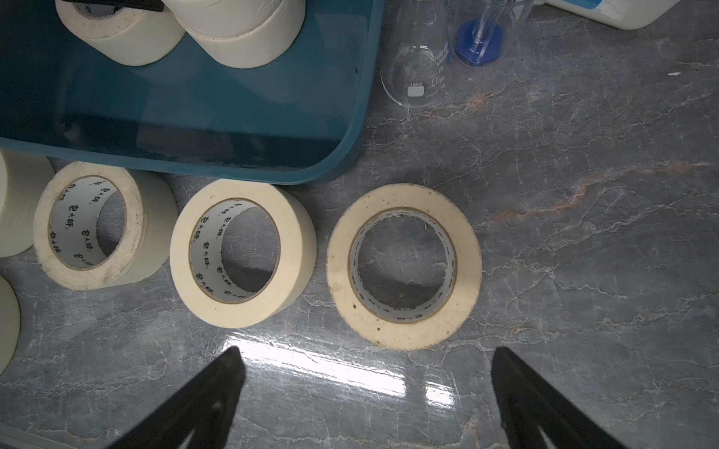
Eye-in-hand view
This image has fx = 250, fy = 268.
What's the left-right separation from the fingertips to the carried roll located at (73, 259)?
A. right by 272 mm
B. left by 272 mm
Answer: B
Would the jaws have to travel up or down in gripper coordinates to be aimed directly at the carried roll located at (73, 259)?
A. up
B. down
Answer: B
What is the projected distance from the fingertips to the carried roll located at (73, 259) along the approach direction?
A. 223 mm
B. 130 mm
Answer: B
